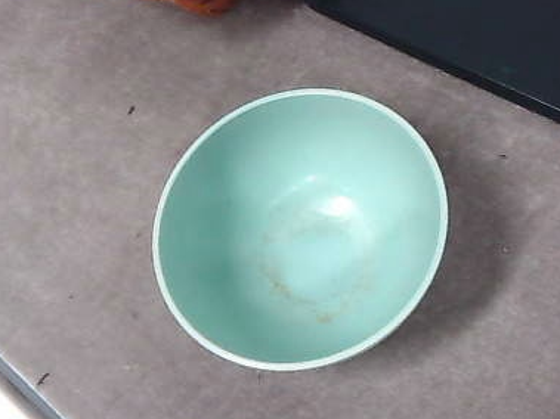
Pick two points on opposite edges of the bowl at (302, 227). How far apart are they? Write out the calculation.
True size ~ 12.1 cm
Edges: (154, 229), (446, 229)
Size in pixels = 446 - 154 = 292 px
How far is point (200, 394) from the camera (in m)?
0.319
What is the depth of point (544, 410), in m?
0.267
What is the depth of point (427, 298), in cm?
29.6
